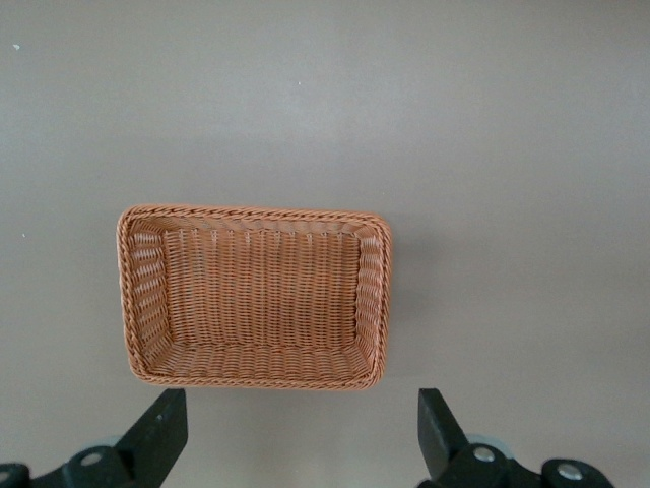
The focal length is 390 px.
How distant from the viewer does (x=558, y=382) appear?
60.2 cm

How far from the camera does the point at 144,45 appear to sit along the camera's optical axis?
0.498 meters

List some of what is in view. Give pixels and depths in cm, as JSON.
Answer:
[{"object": "brown basket", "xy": [254, 214], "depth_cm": 48.4}]

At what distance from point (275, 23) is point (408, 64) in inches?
6.99

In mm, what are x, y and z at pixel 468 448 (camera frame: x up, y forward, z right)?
(-55, 106, 38)

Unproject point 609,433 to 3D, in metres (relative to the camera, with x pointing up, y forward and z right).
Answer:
(-0.295, 0.622, 0.448)

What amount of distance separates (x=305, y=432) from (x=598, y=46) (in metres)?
0.681

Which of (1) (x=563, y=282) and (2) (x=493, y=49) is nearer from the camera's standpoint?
(2) (x=493, y=49)

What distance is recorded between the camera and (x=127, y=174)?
0.529 metres

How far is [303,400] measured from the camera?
0.601 m

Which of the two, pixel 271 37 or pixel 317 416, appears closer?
pixel 271 37

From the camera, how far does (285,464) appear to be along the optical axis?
2.043ft

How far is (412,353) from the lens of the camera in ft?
1.930

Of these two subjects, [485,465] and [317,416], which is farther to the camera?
[317,416]

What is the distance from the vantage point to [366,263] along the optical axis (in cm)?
54.2

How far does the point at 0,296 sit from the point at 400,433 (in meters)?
0.627

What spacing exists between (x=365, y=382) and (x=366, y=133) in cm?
33.3

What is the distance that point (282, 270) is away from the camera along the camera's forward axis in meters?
0.556
